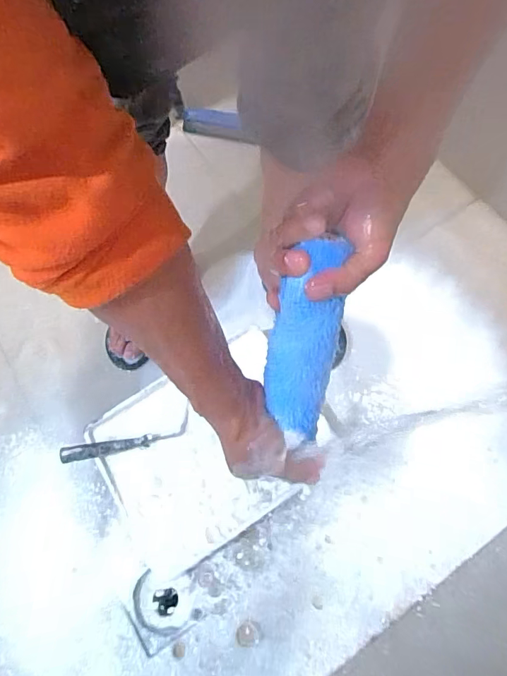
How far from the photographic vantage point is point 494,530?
0.73 metres

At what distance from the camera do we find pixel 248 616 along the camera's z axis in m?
0.70

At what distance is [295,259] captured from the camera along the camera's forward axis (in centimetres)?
33.9

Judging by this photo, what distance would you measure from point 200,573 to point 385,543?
0.30 m

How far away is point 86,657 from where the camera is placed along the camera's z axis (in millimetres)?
681

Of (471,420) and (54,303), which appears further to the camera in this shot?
(54,303)

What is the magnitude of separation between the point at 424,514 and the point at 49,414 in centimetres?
69.8

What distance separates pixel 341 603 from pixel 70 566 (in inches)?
17.71

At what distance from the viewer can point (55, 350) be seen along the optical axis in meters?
0.89

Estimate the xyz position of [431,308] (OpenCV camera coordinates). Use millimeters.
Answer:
(367, -61, 924)

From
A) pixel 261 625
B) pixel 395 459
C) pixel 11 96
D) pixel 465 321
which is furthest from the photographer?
pixel 465 321

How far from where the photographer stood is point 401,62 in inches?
11.61

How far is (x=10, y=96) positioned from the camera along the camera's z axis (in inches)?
7.20

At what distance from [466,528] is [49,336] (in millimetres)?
842

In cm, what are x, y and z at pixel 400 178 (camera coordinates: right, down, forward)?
(10.8, -11.8, 33.0)

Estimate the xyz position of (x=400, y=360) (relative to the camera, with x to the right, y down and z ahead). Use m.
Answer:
(0.290, 0.045, 0.884)

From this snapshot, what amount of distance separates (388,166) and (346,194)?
0.115 ft

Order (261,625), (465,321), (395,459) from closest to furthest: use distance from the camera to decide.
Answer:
1. (261,625)
2. (395,459)
3. (465,321)

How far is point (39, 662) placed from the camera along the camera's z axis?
0.69 m

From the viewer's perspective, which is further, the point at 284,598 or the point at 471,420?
the point at 471,420

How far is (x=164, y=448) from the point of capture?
0.76 m

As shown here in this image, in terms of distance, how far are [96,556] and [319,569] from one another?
37.1cm
